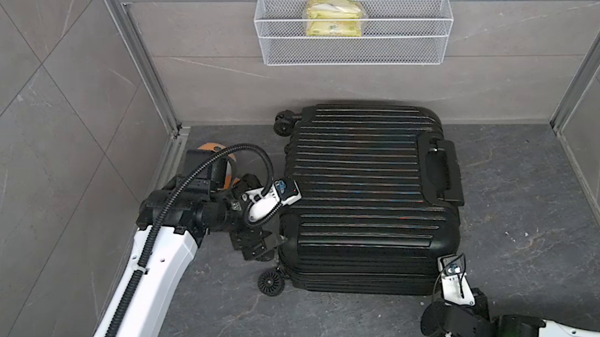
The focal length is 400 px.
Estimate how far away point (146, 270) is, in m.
0.461
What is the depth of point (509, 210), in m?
1.043
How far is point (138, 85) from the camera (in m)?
1.091
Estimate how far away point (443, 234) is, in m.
0.747
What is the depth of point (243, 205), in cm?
64.6
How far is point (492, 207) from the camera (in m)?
1.049
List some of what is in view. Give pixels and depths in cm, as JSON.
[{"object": "white wire mesh basket", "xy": [314, 28], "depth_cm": 88.1}]
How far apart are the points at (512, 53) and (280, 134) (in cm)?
65.0
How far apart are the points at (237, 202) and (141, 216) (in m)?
0.162
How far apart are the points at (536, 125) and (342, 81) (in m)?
0.606
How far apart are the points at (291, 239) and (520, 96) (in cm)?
83.5
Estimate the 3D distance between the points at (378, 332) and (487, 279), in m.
0.278
